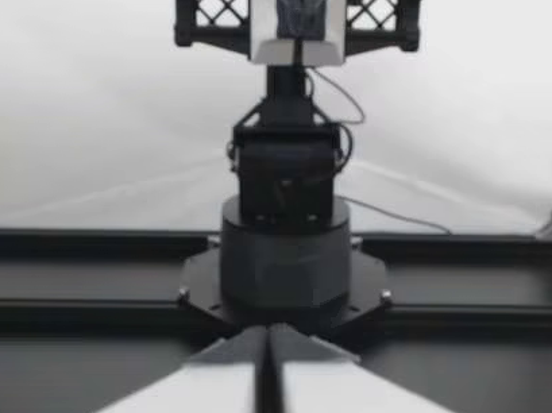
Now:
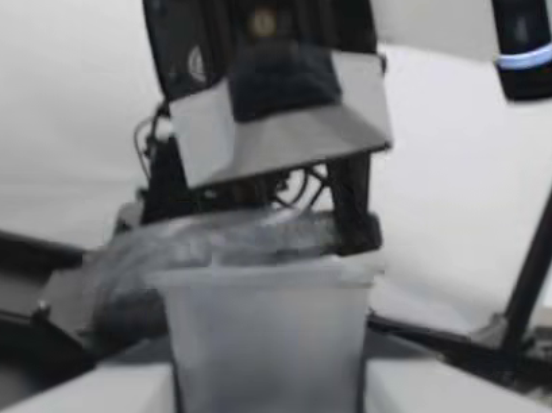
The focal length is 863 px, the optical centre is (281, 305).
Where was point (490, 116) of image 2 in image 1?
[519, 43]
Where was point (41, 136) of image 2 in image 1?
[155, 141]
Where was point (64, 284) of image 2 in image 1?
[196, 268]
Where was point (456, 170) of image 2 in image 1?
[499, 95]
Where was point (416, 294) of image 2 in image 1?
[487, 205]
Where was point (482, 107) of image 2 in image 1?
[510, 37]
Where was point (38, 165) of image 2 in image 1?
[159, 164]
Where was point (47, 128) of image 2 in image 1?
[159, 133]
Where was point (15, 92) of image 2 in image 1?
[128, 112]
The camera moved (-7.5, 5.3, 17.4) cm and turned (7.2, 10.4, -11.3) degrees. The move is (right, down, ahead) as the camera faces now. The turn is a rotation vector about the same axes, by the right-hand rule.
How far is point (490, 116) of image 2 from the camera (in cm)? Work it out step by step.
Match in image 1: (519, 43)
Lens distortion: small
With the camera's turn undone = (519, 43) rotated by (-7.2, -10.4, 11.3) degrees = (387, 198)
Disparity in x = 387 − 490 = -103 px
Pixels from centre = 387 − 281 = 106 px
Depth = (focal length × move right − pixels from centre × move ahead) / disparity = (863 × (-7.5) − 106 × 17.4) / (-103) = (-6472.5 − 1844.4) / (-103) = -8316.9 / (-103) = 80.7 cm
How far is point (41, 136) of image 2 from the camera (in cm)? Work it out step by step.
Match in image 1: (155, 141)
Lens distortion: small
With the camera's turn undone = (155, 141) rotated by (-7.2, -10.4, 11.3) degrees = (19, 209)
Disparity in y = 209 − 136 = 73 px
Pixels from centre = 209 − 305 = -96 px
Depth = (focal length × move down − pixels from centre × move ahead) / disparity = (863 × 5.3 − (-96) × 17.4) / 73 = (4573.9 − (-1670.4)) / 73 = 6244.3 / 73 = 85.5 cm
